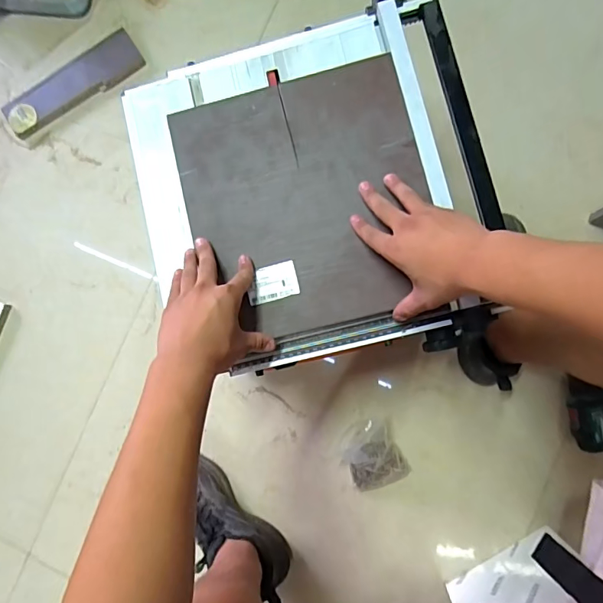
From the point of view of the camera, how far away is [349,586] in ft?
2.567

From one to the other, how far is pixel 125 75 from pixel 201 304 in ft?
2.331

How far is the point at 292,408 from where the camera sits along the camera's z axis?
825mm

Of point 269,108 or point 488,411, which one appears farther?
point 488,411

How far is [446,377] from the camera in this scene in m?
0.805

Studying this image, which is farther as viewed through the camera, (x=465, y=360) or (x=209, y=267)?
(x=465, y=360)

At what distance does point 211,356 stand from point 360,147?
0.983 feet

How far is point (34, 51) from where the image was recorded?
948 mm

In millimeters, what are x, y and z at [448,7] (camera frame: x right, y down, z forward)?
(277, -556, 849)

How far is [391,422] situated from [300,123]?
0.535m

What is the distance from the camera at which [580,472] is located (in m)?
0.767

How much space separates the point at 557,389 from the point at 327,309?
0.502 meters

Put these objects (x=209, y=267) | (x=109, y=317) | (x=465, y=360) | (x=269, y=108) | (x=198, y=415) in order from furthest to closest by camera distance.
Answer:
(x=109, y=317) → (x=465, y=360) → (x=269, y=108) → (x=209, y=267) → (x=198, y=415)

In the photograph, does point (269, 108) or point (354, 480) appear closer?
point (269, 108)

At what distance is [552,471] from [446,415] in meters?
0.198

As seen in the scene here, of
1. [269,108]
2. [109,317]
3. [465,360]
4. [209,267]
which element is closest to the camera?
[209,267]

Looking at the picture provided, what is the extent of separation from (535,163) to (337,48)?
479mm

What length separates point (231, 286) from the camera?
461mm

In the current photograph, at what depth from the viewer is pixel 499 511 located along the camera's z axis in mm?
783

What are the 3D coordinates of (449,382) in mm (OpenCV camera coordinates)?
(265, 144, 804)

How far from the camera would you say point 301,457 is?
0.820 m

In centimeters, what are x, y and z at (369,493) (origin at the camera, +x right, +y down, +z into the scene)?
(12.1, 33.8, 79.3)

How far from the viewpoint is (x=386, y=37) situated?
1.780ft
